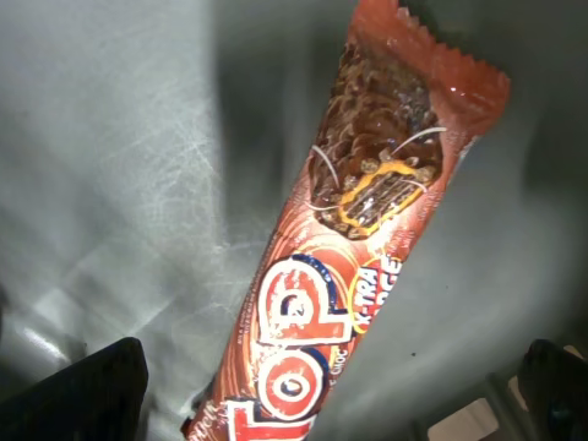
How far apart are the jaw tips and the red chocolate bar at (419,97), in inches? It measures 3 in.
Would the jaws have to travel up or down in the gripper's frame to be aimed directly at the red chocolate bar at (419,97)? You'd move up.
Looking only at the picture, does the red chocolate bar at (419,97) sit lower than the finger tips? No.
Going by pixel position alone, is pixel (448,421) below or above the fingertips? In the photo, pixel (448,421) is below the fingertips.
